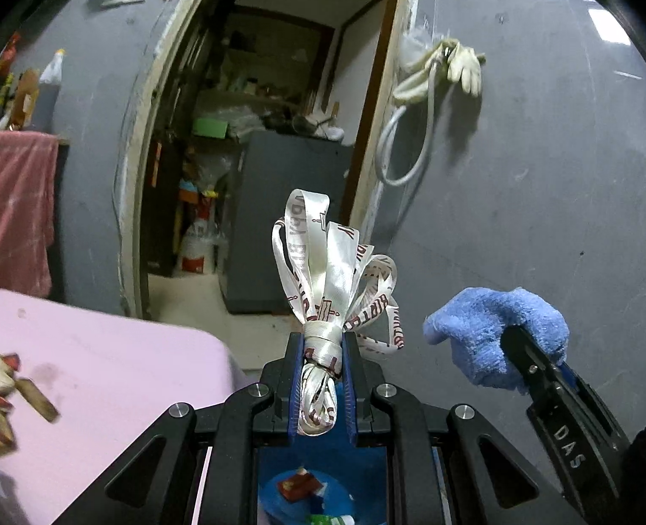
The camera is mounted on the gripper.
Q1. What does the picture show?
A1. A black gripper holds a tied bundle of white ribbon over a blue bin, with a pink table, a grey wall and a doorway to a cluttered room behind it.

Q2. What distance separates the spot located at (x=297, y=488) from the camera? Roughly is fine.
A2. Looks like 35 cm.

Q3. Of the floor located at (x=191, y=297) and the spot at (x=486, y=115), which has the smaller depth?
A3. The spot at (x=486, y=115) is closer to the camera.

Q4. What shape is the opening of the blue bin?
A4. Round

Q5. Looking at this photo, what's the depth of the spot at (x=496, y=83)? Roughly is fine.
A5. Estimated at 46 cm.

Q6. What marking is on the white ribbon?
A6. Dark red printed lettering

